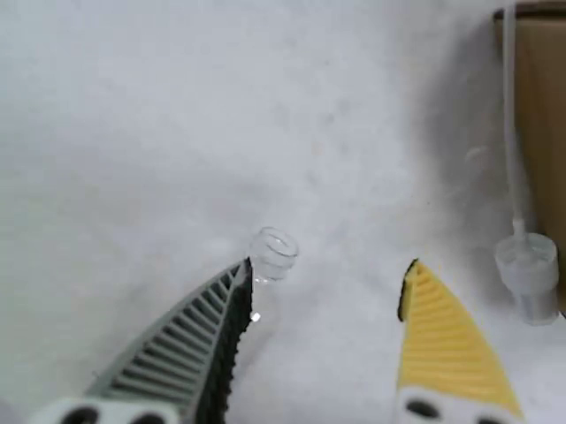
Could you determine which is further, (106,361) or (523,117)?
(106,361)

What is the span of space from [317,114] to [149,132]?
0.066m

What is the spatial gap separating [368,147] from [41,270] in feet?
0.510

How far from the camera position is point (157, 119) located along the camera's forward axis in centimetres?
15.6

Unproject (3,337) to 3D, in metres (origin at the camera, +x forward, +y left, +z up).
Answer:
(0.198, 0.139, -0.061)

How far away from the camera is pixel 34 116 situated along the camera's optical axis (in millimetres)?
156

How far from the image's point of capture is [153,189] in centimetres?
16.7

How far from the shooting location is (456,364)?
0.087m

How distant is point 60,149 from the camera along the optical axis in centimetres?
16.1

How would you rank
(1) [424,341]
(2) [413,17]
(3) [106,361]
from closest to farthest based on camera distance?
(1) [424,341], (2) [413,17], (3) [106,361]

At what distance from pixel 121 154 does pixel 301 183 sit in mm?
74

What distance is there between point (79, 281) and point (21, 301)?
0.032m

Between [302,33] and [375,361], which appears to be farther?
[375,361]

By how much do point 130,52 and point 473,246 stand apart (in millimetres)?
163

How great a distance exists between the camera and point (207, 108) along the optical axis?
6.09 inches

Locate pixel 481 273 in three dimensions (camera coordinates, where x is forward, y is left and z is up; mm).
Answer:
(185, -92, -27)

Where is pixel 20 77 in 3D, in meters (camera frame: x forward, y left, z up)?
(0.151, 0.099, 0.052)

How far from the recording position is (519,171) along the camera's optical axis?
16.6 centimetres

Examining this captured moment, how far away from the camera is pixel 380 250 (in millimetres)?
179

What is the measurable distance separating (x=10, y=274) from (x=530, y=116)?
0.229m

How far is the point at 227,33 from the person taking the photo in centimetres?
14.5

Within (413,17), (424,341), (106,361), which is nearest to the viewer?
(424,341)
